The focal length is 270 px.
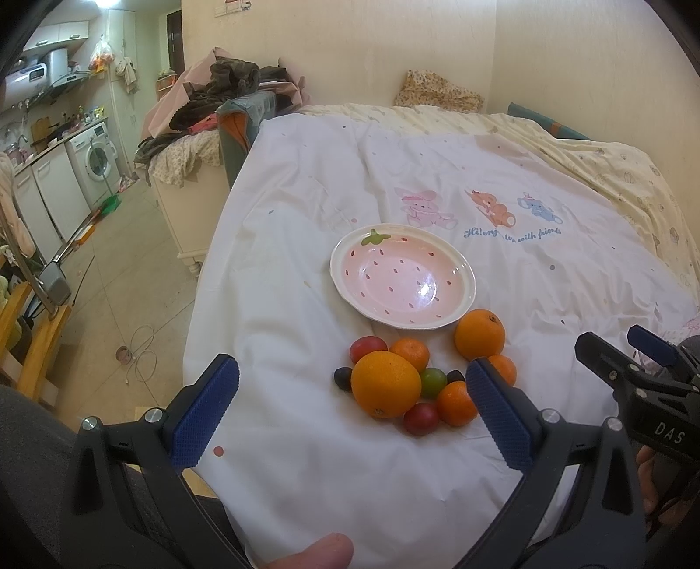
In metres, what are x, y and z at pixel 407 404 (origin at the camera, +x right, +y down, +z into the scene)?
(0.047, 0.104, 0.207)

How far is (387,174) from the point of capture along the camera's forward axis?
597mm

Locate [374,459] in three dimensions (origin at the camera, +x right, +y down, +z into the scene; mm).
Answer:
(18, 147, 186)

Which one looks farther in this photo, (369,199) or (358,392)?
(369,199)

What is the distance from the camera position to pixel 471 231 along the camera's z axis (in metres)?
0.45

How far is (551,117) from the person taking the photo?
41.05 inches

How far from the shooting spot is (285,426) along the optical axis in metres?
0.20

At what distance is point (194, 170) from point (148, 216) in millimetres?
1147

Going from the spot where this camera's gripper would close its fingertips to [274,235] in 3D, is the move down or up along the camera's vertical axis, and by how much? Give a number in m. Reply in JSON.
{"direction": "up", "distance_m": 0.102}

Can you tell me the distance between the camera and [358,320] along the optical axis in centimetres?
30.8

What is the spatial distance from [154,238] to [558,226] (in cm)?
177.2

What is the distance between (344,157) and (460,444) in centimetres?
64.8

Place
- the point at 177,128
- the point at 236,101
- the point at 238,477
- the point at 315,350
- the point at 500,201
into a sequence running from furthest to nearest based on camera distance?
the point at 177,128, the point at 500,201, the point at 236,101, the point at 315,350, the point at 238,477

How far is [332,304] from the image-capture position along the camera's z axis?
31.6 cm

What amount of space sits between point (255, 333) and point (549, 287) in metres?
0.44

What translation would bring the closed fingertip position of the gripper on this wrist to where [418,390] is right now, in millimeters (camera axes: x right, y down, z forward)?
(57, 59, 83)

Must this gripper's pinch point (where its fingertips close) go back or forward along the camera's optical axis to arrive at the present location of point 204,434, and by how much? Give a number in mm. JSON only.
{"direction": "back", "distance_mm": 60}

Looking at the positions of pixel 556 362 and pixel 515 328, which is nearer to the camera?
pixel 556 362

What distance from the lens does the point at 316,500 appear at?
0.526 feet

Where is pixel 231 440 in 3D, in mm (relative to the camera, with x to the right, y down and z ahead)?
(-107, 143, 193)

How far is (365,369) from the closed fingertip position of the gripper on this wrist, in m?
0.10

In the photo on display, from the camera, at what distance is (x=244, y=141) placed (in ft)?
1.59

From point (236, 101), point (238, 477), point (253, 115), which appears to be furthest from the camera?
point (253, 115)

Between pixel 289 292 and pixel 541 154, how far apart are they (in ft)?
3.63

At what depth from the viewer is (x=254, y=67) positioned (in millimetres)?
659

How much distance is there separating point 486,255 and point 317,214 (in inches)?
11.69

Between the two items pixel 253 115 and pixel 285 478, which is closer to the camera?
pixel 285 478
